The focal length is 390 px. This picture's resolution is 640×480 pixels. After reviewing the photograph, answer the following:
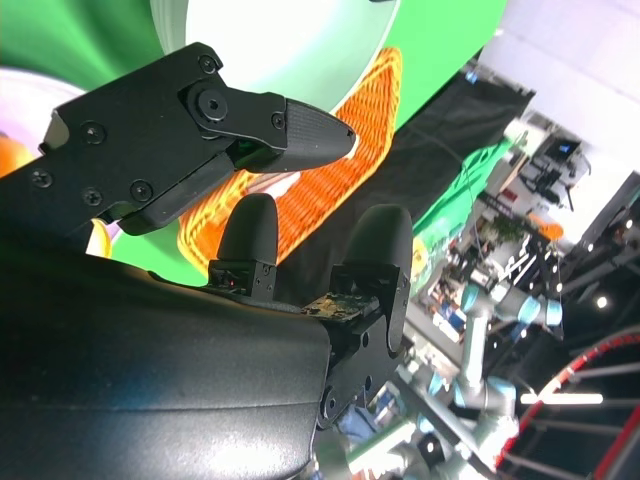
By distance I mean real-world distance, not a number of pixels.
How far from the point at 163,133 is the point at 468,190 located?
1.204 meters

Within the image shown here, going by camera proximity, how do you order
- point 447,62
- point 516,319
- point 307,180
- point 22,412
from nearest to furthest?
point 22,412 → point 307,180 → point 447,62 → point 516,319

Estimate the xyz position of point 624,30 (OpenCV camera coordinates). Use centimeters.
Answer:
(124.0, -86.4, 159.4)

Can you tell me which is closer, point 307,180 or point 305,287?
point 307,180

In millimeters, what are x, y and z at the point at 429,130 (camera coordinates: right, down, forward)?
(282, -294, 1046)

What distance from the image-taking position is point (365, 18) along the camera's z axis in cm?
32.2

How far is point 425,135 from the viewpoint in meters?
1.040

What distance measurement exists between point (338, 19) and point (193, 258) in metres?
0.257

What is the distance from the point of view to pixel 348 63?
1.103ft

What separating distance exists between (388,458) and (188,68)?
1706mm

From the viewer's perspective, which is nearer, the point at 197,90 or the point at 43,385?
the point at 43,385

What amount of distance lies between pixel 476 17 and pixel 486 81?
44.3 centimetres

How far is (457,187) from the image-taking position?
1067mm

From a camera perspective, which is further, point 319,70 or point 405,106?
point 405,106

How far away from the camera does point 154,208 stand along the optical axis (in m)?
0.073

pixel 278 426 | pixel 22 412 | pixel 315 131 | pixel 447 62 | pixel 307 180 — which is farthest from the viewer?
pixel 447 62

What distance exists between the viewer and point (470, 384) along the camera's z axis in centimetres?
157.3

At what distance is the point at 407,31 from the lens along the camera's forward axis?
541 millimetres

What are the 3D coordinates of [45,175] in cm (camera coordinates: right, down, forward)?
(-4.3, -1.0, 5.9)

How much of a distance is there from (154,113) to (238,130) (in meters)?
0.017

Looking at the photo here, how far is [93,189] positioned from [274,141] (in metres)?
0.039

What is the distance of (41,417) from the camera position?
4.4 cm

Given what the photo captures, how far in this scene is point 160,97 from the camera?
72mm
